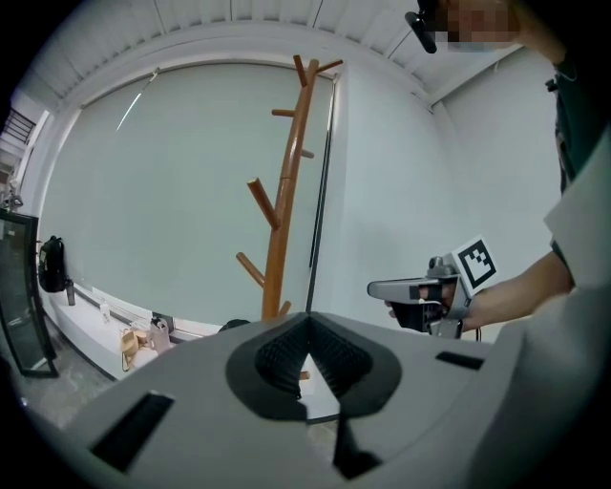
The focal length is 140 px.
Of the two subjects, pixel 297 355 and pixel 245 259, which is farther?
pixel 245 259

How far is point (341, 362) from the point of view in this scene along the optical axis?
6.8cm

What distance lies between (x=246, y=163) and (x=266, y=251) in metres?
0.500

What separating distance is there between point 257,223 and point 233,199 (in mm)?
181

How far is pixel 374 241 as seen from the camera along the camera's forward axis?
614 mm

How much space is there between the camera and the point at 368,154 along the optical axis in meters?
0.623

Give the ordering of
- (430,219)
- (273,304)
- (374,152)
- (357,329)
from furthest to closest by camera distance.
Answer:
(430,219) → (374,152) → (273,304) → (357,329)

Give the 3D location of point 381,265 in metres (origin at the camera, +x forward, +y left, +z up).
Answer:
(0.622, -0.354, -0.098)

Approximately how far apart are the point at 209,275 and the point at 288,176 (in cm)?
67.8

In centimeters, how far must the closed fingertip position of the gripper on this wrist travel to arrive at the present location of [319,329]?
2.1

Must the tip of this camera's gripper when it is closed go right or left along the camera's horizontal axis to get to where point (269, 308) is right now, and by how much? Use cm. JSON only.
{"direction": "left", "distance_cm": 6.9}

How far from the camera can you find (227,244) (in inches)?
26.68

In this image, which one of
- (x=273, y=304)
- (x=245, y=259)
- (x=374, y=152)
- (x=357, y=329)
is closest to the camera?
(x=357, y=329)

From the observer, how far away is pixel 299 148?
24.9cm

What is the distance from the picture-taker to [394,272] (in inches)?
25.34

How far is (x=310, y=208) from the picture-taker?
0.791 metres

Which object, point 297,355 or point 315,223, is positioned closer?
point 297,355

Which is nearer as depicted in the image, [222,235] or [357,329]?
[357,329]

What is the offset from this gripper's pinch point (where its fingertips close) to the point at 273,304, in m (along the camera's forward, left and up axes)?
(0.123, 0.063, -0.050)

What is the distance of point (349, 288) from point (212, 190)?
82.9 cm

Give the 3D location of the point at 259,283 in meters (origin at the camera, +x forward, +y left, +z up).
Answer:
(0.250, 0.084, -0.071)

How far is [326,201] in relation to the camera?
77.4cm

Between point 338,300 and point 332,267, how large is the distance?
0.451ft

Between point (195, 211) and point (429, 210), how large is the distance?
1361 millimetres

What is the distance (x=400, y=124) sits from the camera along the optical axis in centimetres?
71.2

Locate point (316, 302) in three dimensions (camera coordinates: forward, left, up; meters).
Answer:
(0.706, -0.057, -0.300)

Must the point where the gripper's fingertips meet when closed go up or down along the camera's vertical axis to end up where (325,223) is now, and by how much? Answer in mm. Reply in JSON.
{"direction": "up", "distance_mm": 164}
